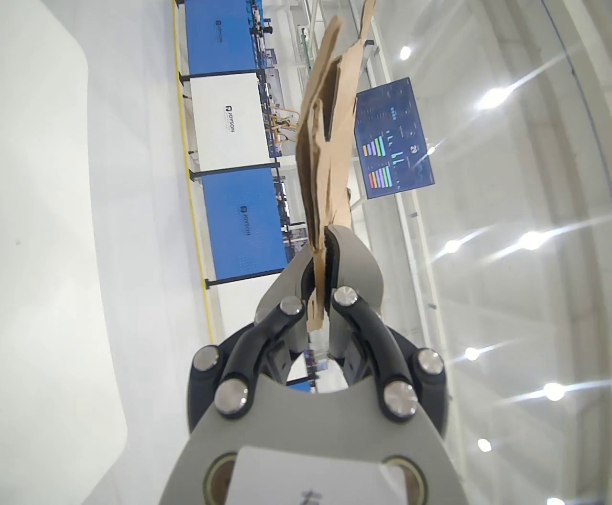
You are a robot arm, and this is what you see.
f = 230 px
distance from the screen at (394, 138) to the spot at (71, 94) (meters) = 4.05
distance from camera to the screen at (394, 138) (meters) = 3.78
the spot at (121, 284) depth (from camera) (meters) = 1.49
